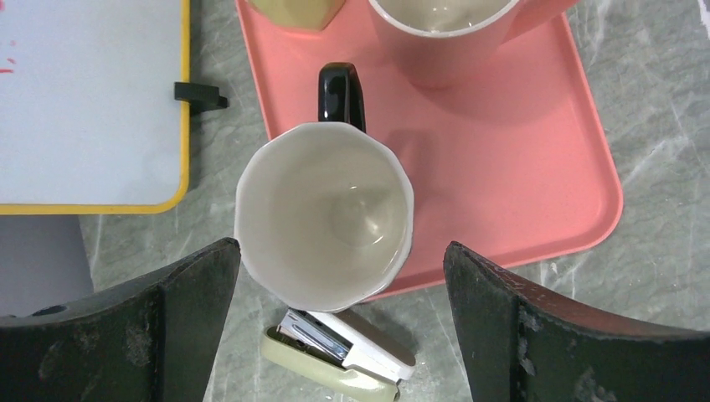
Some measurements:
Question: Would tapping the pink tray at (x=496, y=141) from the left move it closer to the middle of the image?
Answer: no

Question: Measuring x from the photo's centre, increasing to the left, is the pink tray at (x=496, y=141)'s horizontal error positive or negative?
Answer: negative

